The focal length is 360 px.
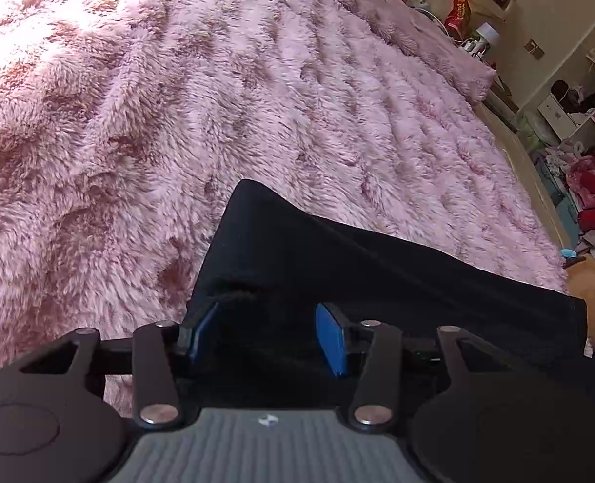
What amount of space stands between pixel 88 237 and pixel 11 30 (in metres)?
0.240

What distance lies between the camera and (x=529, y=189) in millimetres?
917

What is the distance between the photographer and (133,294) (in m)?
0.171

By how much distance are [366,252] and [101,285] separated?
168 millimetres

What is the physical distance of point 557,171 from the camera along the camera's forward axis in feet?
6.045

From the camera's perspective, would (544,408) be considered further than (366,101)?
No

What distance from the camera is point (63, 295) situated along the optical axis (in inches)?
5.99

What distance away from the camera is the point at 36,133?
181mm

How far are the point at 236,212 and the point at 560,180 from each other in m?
2.337

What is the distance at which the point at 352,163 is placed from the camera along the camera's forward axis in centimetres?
32.6

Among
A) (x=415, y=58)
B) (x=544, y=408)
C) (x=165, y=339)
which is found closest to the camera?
(x=544, y=408)

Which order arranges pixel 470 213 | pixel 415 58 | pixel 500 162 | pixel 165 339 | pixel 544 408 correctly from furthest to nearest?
pixel 415 58 > pixel 500 162 > pixel 470 213 > pixel 165 339 > pixel 544 408

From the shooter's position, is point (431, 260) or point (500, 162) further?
point (500, 162)

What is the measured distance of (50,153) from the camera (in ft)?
0.599

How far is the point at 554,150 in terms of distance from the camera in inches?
76.18

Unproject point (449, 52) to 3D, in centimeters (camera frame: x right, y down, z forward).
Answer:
(45.8, -53.9, 90.0)

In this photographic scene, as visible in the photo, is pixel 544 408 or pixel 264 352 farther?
pixel 264 352

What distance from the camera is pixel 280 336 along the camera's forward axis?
184mm

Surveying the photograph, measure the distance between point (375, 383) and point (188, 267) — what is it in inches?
5.86

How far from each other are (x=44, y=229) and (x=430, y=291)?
10.46 inches

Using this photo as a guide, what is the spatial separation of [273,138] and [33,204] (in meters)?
0.195

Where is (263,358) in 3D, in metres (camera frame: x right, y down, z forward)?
(-0.016, 0.057, 0.171)

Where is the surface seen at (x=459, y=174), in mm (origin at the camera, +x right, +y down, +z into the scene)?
(217, -86, 448)
